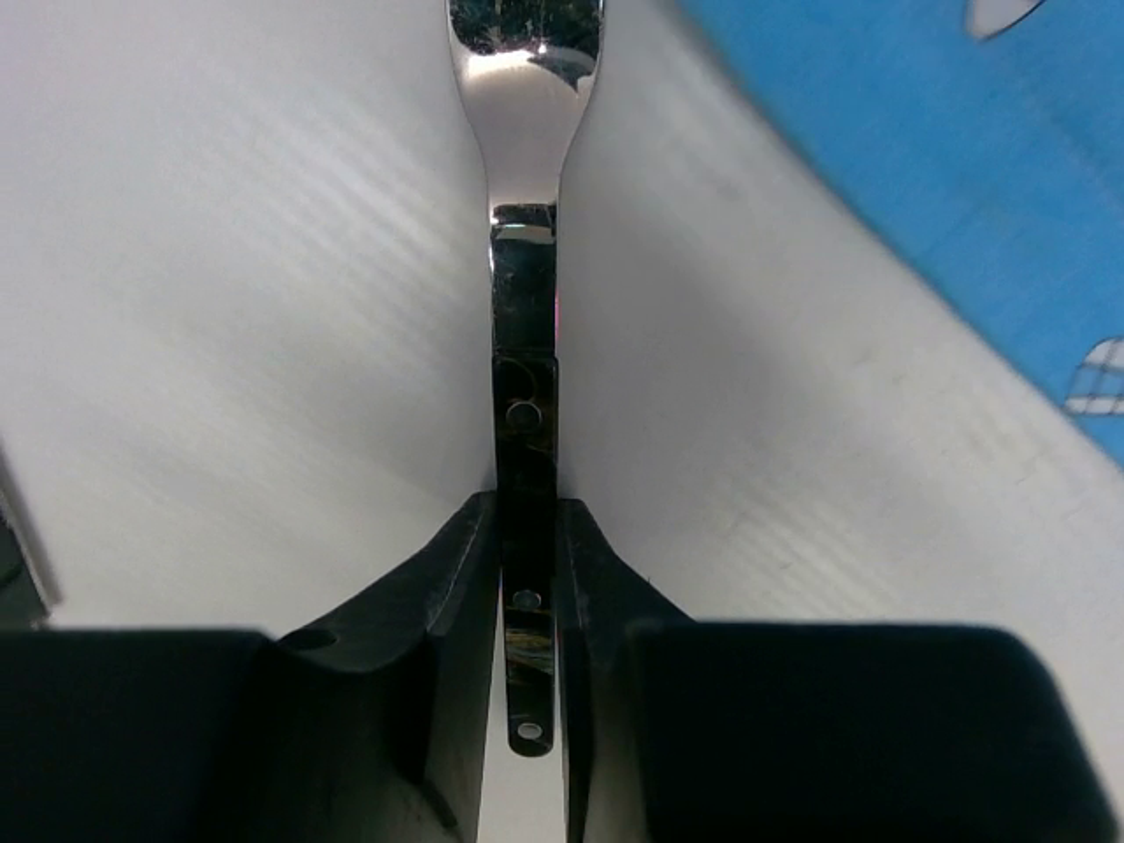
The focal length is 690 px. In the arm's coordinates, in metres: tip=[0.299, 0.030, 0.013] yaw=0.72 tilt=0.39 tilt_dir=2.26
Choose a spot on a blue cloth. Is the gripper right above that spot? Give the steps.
Blue cloth: at (973, 150)
Where the gripper would land: (530, 510)
Offset right in the image ≈ 0.074 m
Offset up in the image ≈ 0.074 m
Image right, in the arm's axes = (cos(yaw), sin(yaw)) = (cos(0.72), sin(0.72)) = (0.752, 0.659)
Image up, in the arm's axes = (-sin(yaw), cos(yaw)) = (-0.659, 0.752)
Move = offset right × image right + offset up × image up = 0.074 × (0.752, 0.659) + 0.074 × (-0.659, 0.752) = (0.007, 0.104) m
Goal = tip + move = (0.299, 0.030) + (0.007, 0.104) = (0.306, 0.134) m
Distance to move = √(0.007² + 0.104²) = 0.104 m
Lined up (within 0.02 m)? 0.104 ≥ 0.02, so no
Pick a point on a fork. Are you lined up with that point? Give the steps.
Fork: at (524, 53)
Where the gripper would land: (530, 510)
Offset right in the image ≈ 0.001 m
Offset up in the image ≈ 0.087 m
Image right, in the arm's axes = (cos(yaw), sin(yaw)) = (cos(0.72), sin(0.72)) = (0.752, 0.659)
Image up, in the arm's axes = (-sin(yaw), cos(yaw)) = (-0.659, 0.752)
Move = offset right × image right + offset up × image up = 0.001 × (0.752, 0.659) + 0.087 × (-0.659, 0.752) = (-0.057, 0.066) m
Goal = tip + move = (0.299, 0.030) + (-0.057, 0.066) = (0.242, 0.096) m
Distance to move = √((-0.057)² + 0.066²) = 0.087 m
Lined up (within 0.02 m)? 0.087 ≥ 0.02, so no
